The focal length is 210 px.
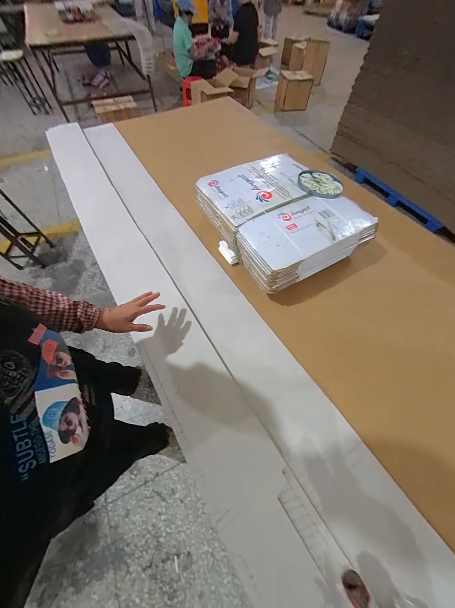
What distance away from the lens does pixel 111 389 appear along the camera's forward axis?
121.1cm

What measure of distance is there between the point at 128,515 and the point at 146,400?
492 millimetres

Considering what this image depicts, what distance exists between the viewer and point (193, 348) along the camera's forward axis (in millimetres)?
613

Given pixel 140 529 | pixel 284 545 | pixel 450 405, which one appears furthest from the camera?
pixel 140 529

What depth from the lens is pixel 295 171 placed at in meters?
0.822

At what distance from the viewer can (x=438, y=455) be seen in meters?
0.583

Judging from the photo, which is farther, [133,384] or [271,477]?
[133,384]

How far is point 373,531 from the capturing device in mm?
438

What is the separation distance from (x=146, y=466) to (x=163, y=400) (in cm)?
83.9

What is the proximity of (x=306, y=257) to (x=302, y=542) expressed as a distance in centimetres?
65.1

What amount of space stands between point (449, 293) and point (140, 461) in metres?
1.463

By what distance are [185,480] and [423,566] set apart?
95.2 centimetres

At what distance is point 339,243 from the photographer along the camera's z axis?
0.650m

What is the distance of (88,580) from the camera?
89.7 cm

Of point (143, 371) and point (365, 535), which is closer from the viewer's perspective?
point (365, 535)

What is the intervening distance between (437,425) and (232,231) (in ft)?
2.706

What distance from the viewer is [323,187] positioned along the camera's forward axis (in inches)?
30.05

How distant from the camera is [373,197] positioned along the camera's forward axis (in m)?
1.032

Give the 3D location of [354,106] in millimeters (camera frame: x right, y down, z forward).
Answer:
(1173, -1826, 1966)

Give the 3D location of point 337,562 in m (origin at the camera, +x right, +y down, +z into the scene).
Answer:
(0.213, 0.501, 0.413)

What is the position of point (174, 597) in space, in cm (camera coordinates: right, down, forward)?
(-21.9, 120.5, 87.6)

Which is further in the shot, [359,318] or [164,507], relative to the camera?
[164,507]

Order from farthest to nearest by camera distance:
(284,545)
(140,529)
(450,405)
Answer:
(140,529) → (450,405) → (284,545)
